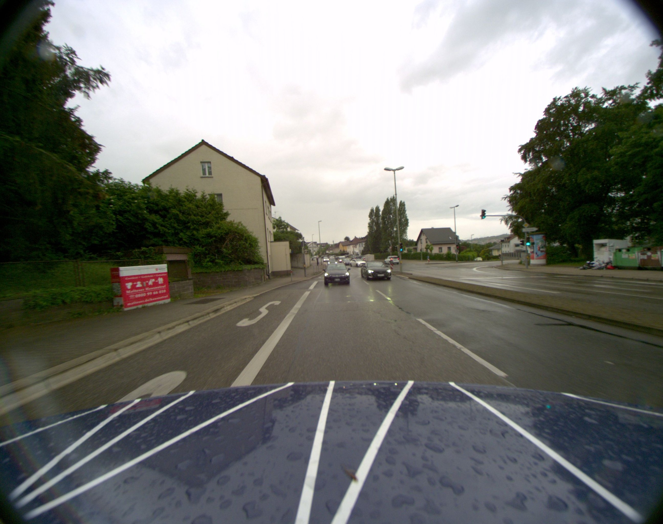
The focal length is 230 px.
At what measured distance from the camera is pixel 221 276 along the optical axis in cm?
1537

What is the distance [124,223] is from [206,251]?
186 inches

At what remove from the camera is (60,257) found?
9.57 metres

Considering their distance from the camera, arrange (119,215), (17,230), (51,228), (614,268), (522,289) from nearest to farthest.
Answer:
1. (51,228)
2. (17,230)
3. (522,289)
4. (119,215)
5. (614,268)

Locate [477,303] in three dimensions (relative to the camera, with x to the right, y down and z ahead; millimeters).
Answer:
(5116, 1374, 8239)

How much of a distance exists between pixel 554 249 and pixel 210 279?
111 feet

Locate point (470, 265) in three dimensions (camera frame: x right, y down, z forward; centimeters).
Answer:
(1905, 17, 3221)

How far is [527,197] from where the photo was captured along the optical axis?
91.6 ft

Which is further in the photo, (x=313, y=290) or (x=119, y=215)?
(x=119, y=215)

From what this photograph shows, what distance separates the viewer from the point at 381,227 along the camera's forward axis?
222 ft

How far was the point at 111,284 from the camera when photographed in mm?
8156

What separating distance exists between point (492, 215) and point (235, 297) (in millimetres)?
23164

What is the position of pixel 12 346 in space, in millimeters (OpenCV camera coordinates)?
(-7042, 1784, 5115)

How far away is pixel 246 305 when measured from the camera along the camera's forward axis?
9869mm

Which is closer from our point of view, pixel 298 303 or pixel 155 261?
pixel 298 303

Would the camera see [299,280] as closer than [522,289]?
No

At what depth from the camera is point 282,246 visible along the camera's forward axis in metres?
26.0

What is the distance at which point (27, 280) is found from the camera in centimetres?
780

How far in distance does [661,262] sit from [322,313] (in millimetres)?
21400

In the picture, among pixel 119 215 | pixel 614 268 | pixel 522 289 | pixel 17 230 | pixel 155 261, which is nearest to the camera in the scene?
pixel 17 230

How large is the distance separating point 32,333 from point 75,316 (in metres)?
1.24

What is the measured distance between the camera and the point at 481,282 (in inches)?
569

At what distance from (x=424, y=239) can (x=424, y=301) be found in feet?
217
